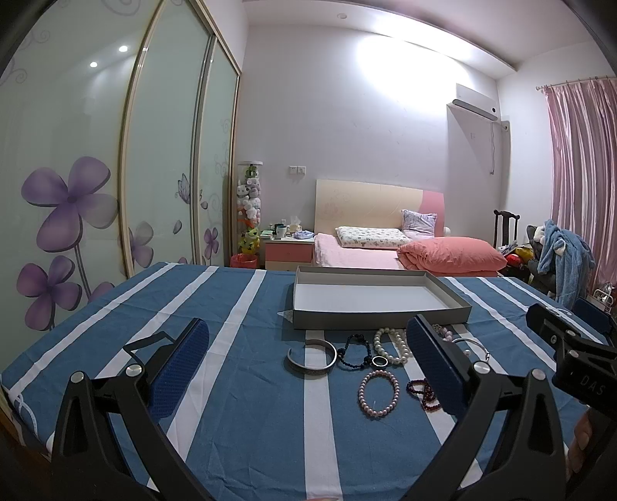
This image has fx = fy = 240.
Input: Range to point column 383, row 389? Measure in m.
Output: 0.23 meters
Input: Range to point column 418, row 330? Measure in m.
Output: 0.10 meters
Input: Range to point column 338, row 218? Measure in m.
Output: 2.41 meters
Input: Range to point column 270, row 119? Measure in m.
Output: 2.22 meters
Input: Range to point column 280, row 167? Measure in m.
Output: 2.35 meters
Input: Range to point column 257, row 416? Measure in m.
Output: 0.19 meters
